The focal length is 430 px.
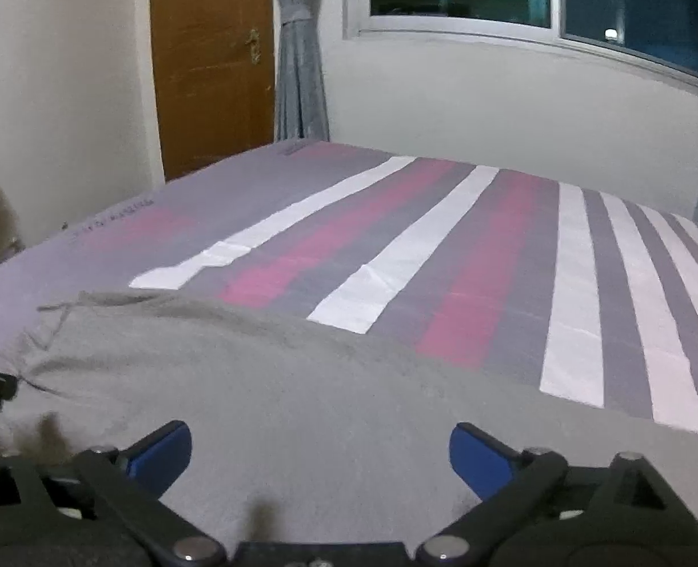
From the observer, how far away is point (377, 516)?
0.690 feet

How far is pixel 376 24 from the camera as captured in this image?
5.330 feet

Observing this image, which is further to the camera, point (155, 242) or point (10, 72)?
point (10, 72)

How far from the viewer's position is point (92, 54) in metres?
1.714

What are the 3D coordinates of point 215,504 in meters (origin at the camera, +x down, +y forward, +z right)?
(0.124, 0.209, -0.075)

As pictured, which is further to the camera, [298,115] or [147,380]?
[298,115]

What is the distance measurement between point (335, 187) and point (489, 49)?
1.202 meters

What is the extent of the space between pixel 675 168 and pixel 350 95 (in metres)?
1.444

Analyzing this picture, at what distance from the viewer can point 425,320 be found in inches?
15.47

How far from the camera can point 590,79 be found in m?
1.359

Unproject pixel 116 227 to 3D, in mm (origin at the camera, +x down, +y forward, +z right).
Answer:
(-96, 599, -365)

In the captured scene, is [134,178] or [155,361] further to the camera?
[134,178]

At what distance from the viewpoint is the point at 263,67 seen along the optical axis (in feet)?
6.065

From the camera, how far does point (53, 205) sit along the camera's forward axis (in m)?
1.791

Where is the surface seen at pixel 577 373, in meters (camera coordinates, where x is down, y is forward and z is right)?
(0.073, 0.325, 0.199)

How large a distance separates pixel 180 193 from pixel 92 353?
0.508 m

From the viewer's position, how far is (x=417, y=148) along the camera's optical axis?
1.760 m

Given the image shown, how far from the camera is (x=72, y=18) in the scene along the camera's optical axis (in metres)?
1.505

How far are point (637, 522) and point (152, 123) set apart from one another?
8.862 feet

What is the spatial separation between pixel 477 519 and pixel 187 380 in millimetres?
291

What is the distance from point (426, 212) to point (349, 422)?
0.475 metres

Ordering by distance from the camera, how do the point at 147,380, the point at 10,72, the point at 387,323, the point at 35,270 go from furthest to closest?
the point at 10,72, the point at 35,270, the point at 387,323, the point at 147,380

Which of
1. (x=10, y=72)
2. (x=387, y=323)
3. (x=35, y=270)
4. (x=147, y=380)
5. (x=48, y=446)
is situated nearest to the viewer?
(x=48, y=446)
